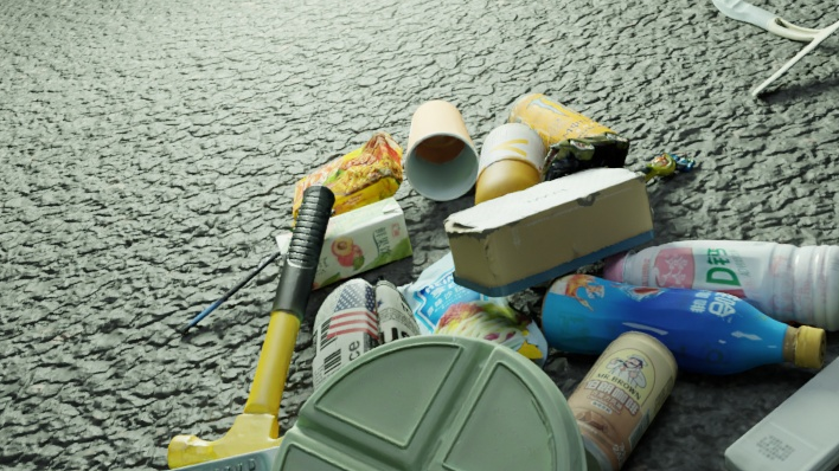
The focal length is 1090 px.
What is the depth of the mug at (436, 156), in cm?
117.9
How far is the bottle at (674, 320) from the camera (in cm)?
85.1
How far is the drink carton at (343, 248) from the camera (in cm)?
105.6
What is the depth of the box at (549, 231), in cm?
91.4
